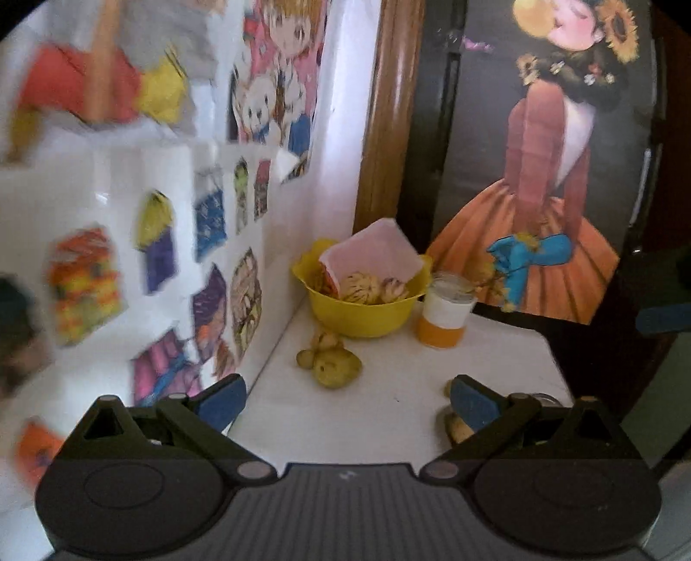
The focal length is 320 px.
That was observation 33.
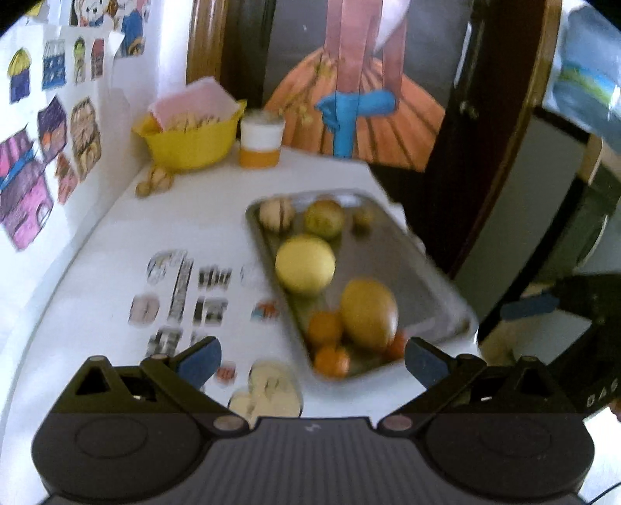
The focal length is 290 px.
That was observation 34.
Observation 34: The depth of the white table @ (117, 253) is 30.3 centimetres.
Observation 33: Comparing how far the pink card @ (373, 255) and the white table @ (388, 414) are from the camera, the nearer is the white table.
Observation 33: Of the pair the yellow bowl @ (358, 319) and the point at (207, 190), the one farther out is the yellow bowl @ (358, 319).
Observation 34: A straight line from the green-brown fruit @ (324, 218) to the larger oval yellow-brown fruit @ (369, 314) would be 15.3 centimetres long.
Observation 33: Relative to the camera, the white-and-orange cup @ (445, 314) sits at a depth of 47.2 centimetres.
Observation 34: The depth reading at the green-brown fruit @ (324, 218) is 35.1 centimetres.
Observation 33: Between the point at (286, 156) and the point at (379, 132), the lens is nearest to the point at (286, 156).
